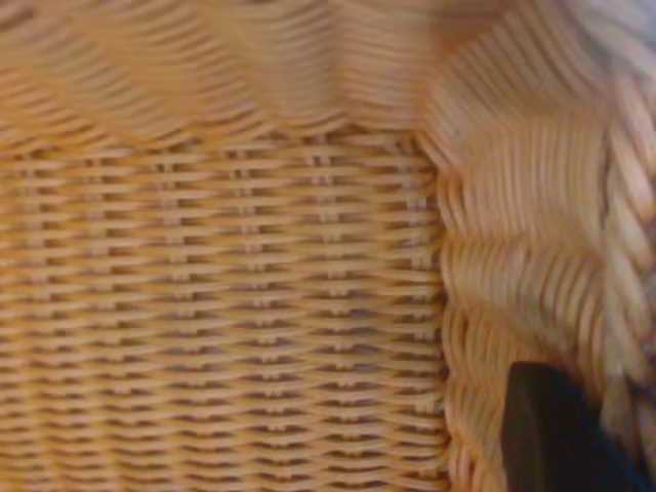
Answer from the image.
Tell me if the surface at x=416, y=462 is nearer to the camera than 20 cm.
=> Yes.
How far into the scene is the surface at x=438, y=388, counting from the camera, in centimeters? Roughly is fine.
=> 18
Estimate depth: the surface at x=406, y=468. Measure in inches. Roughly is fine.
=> 4
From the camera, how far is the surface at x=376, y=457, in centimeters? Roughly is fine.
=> 18
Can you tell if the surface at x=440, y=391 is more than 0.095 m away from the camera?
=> Yes.
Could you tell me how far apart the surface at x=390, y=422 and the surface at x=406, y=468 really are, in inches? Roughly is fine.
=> 4
